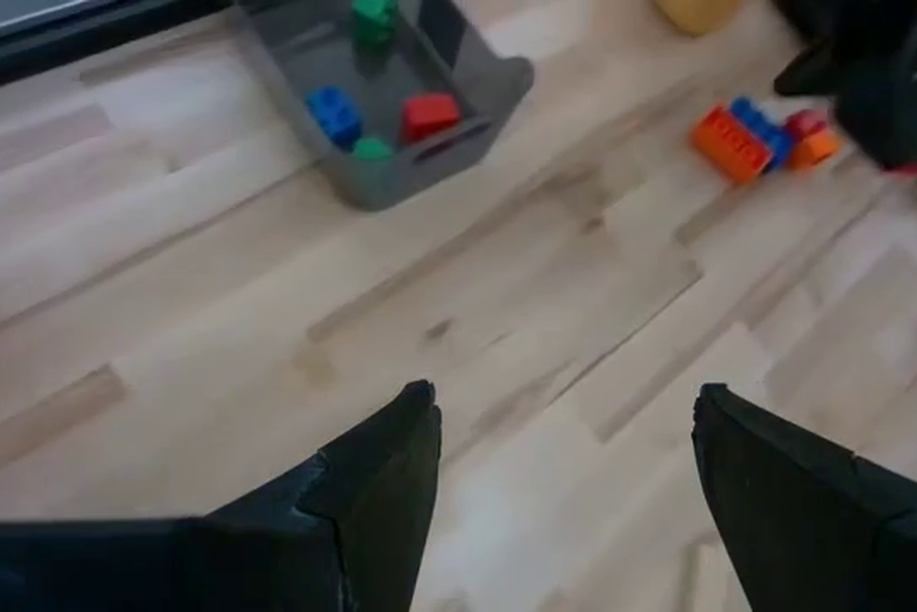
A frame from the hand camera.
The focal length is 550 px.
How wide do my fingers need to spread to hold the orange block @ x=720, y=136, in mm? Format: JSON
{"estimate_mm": 37}
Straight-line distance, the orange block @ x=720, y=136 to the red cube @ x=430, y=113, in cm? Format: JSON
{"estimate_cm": 24.3}
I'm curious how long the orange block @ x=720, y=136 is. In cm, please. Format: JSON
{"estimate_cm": 6.5}
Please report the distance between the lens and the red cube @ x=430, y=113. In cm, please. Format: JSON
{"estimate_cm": 36.9}
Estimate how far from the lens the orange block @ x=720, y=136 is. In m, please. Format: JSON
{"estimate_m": 0.455}
